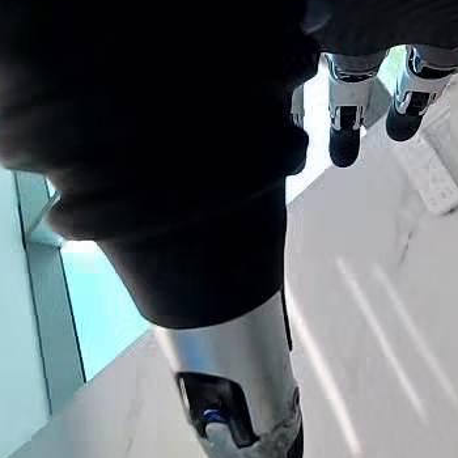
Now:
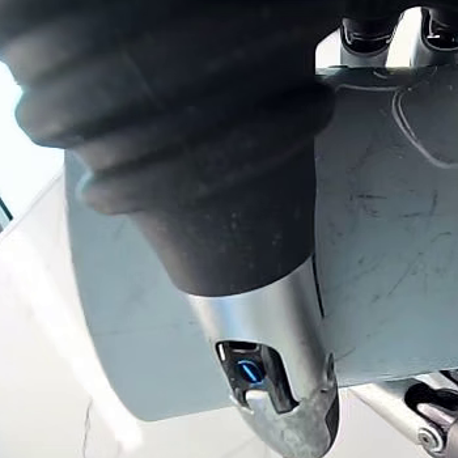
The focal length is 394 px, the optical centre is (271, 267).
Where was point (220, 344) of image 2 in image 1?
on the gripper
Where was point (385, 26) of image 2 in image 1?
on the gripper
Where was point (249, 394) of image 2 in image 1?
on the gripper
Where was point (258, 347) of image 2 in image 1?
moved
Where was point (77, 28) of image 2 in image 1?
on the gripper
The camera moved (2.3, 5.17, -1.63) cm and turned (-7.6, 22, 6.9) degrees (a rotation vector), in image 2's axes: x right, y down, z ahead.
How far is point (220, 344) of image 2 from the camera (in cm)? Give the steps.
Same point in image 1: it moves with the camera, so can't triangulate
Estimated depth ≈ 7.1 cm
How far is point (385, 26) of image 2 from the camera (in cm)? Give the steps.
Same point in image 1: it moves with the camera, so can't triangulate
Estimated depth ≈ 10.5 cm
